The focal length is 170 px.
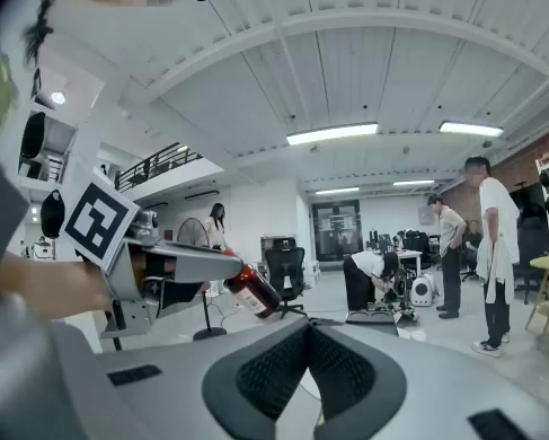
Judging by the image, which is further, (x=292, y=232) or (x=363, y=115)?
(x=292, y=232)

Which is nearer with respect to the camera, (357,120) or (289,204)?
(357,120)

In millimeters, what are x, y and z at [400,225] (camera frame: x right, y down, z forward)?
(3791, 104, 4251)

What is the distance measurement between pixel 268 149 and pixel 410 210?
14.753 feet

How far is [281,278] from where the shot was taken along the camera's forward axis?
217.9 centimetres

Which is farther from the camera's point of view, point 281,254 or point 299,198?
point 299,198

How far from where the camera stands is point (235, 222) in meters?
4.753

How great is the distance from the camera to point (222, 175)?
379.7 centimetres

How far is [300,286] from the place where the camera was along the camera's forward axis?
2209mm

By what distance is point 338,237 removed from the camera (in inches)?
190.25

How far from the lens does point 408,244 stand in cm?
320.9

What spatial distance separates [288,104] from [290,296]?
8.449 feet

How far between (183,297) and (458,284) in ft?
8.442

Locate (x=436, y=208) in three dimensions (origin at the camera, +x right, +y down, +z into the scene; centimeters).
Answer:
(193.7, -18.4, 148.7)

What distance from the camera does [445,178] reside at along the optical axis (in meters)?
3.406

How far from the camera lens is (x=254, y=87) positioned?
1815mm

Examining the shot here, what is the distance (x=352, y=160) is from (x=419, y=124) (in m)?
1.659

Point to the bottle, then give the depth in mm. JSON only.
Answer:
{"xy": [250, 292], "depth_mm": 194}
